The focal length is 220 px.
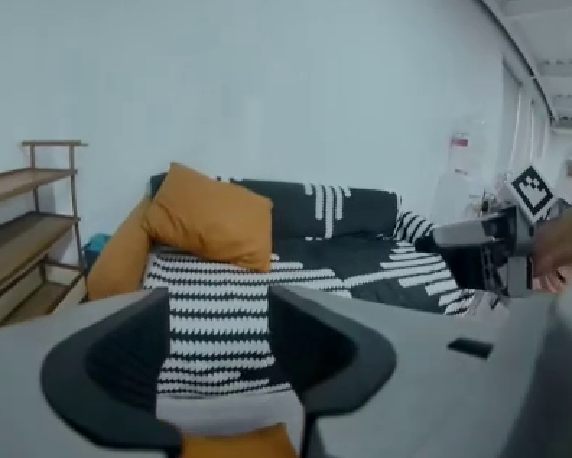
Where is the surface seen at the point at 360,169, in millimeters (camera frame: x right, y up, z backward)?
(470, 348, -1346)

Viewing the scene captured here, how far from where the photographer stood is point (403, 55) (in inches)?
46.54

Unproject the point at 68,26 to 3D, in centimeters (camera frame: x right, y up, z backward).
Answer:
(-95.2, 92.6, -38.7)

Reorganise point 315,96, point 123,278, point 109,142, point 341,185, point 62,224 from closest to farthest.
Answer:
point 123,278, point 62,224, point 109,142, point 315,96, point 341,185

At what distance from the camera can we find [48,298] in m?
0.64

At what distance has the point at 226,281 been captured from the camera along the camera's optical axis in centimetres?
72.5

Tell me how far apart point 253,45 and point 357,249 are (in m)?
1.17

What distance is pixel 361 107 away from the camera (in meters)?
1.19

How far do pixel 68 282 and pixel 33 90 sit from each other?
1.00m

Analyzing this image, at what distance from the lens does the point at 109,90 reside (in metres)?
0.63

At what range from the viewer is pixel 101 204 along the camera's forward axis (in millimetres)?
827

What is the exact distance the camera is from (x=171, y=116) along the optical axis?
808mm

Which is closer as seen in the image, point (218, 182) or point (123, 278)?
point (123, 278)

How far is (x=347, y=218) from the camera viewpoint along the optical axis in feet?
4.33

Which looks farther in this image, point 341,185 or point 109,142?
point 341,185

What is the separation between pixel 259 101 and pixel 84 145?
841 mm

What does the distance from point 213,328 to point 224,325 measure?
0.107ft

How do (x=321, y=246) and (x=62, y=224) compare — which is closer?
(x=62, y=224)

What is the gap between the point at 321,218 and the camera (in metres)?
1.24

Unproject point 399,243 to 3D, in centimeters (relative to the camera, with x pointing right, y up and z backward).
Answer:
(70.7, -10.5, -139.1)

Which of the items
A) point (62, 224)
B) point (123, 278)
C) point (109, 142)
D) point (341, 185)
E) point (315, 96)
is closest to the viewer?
point (123, 278)

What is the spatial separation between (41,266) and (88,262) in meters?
0.31

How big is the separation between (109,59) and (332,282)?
138.0 centimetres
